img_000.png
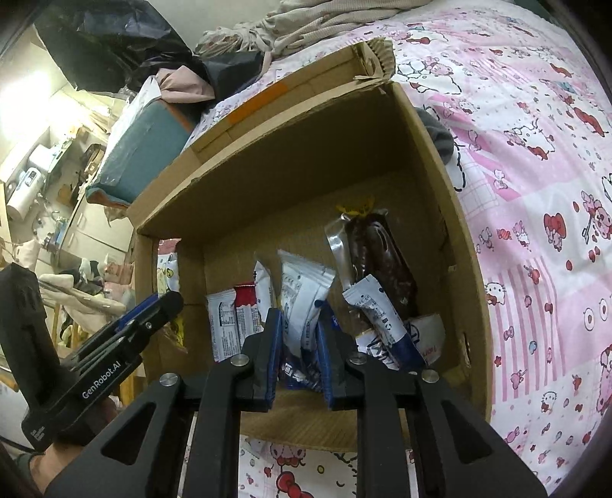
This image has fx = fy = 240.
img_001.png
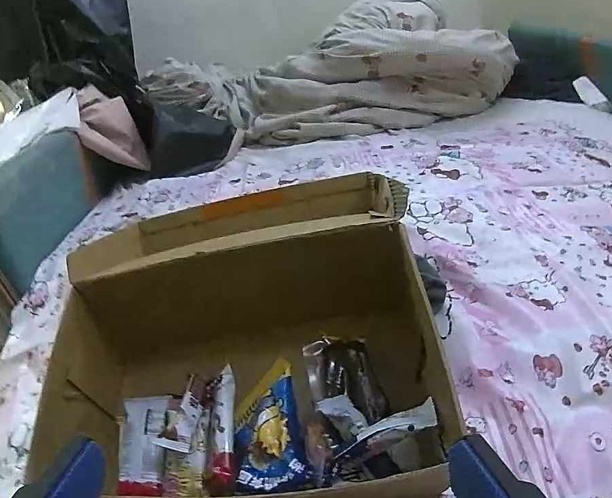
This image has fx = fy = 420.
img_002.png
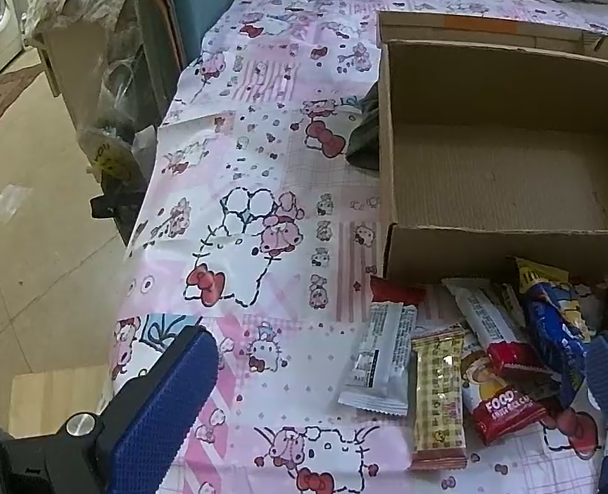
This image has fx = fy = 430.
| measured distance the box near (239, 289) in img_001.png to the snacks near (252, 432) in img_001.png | 0.12 metres |
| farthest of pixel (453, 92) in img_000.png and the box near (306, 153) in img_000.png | pixel (453, 92) in img_000.png |
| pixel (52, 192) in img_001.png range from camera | 0.73 metres |
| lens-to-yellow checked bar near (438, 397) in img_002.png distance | 0.25 metres |
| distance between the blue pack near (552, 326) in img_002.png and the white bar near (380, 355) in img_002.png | 0.12 metres |
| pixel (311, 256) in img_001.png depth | 0.33 metres |
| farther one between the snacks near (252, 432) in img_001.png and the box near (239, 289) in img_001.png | the box |
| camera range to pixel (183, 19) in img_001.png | 1.45 metres |
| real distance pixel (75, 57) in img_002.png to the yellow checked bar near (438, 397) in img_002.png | 0.89 metres |
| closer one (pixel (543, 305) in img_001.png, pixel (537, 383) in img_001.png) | pixel (537, 383) in img_001.png |
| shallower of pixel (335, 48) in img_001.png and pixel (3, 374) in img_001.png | pixel (3, 374) in img_001.png |
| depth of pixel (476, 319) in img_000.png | 0.08 metres |
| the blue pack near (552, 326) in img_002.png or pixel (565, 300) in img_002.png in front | the blue pack near (552, 326) in img_002.png |
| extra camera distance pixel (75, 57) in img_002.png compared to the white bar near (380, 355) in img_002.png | 0.46 metres |
